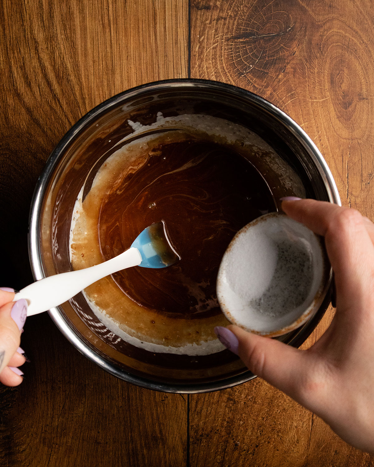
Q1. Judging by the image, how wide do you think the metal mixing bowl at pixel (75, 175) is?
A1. 20.8 centimetres.

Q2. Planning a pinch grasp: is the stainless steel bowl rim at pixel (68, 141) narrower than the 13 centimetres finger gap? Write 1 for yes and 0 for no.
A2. 0

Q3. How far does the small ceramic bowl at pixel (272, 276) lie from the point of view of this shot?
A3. 27.3 centimetres.

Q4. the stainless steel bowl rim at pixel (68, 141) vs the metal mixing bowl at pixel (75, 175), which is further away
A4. The metal mixing bowl.

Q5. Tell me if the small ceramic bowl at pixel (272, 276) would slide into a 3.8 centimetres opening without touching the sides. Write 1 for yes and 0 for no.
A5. 0

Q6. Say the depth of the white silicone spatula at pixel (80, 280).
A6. 27.5 centimetres.

